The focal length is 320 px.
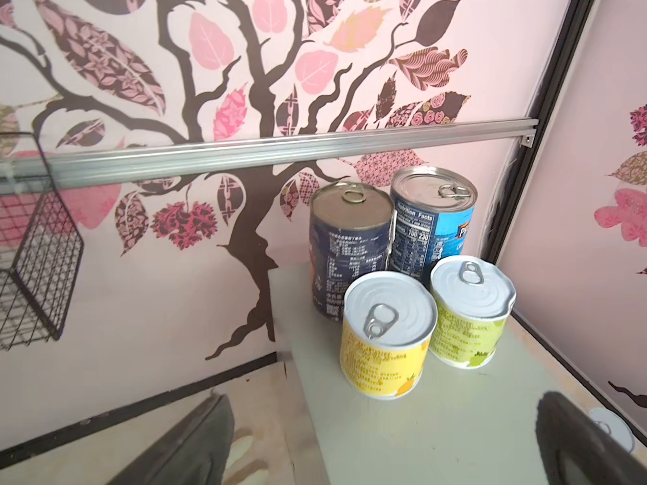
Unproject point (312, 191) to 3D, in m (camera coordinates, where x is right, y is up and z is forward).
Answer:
(-0.013, 0.086, 0.586)

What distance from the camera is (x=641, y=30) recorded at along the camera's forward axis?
0.457m

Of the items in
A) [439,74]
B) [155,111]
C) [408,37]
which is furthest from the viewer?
[439,74]

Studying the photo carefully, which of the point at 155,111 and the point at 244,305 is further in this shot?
the point at 244,305

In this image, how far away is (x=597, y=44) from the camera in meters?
0.527

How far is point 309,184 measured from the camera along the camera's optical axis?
1.896ft

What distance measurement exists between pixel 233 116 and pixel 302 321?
11.64 inches

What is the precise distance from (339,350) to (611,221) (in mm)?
641

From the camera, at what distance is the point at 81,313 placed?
0.552 meters

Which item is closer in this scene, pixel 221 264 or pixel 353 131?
pixel 353 131

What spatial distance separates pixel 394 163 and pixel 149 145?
39.4cm

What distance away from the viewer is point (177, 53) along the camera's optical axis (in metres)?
0.410

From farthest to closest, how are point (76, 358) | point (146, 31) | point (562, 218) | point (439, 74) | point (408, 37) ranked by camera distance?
point (562, 218), point (76, 358), point (439, 74), point (408, 37), point (146, 31)

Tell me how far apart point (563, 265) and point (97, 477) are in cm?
94.0

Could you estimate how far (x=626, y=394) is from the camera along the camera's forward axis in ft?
1.949

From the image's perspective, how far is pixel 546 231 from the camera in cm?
70.2

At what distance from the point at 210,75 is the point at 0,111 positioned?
20.4cm

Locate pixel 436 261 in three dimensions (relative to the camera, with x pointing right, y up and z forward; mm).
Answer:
(112, -17, 300)

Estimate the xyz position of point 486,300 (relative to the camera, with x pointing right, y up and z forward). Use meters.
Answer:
(0.140, -0.046, 0.256)

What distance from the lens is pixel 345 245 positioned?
0.862 ft

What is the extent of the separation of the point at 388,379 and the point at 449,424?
5.9 cm

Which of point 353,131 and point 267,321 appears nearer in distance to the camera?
point 353,131

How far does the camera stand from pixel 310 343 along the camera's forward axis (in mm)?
302
